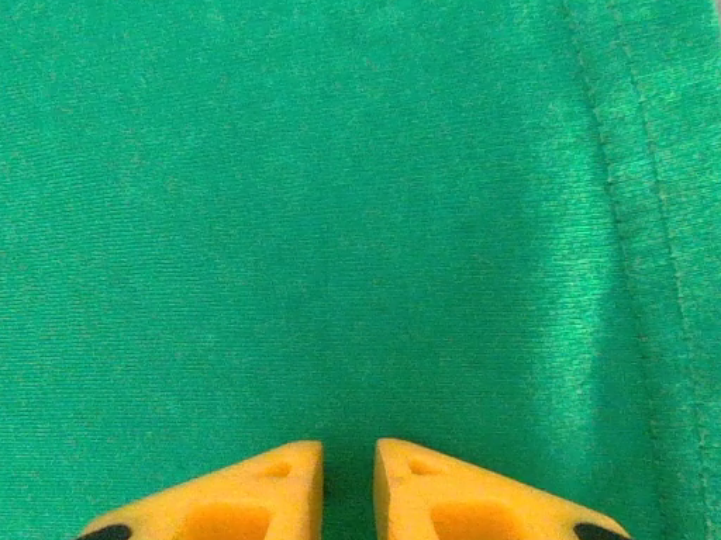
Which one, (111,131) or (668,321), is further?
(111,131)

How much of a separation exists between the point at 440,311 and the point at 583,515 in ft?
0.11

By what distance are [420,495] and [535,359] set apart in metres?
0.03

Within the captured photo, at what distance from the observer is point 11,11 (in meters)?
0.10

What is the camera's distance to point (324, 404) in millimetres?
92

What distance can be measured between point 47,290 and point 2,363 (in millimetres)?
18

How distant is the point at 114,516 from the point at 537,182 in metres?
0.07

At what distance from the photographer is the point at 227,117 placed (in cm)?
9.3

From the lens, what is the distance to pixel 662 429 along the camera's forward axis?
79 mm

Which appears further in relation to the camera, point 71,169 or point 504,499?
point 71,169

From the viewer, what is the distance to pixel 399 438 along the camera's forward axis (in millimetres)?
89

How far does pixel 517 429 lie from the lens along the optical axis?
0.277 ft

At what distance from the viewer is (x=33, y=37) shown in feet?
0.32

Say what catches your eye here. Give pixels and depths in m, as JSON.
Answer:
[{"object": "hem", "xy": [640, 206], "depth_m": 0.077}]

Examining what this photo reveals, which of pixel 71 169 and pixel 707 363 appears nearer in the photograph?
pixel 707 363

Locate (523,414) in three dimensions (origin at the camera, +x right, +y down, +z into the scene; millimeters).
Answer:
(25, 22, 84)

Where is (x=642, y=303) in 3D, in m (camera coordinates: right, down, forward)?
(0.040, 0.005, 0.078)

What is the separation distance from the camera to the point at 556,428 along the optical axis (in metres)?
0.08
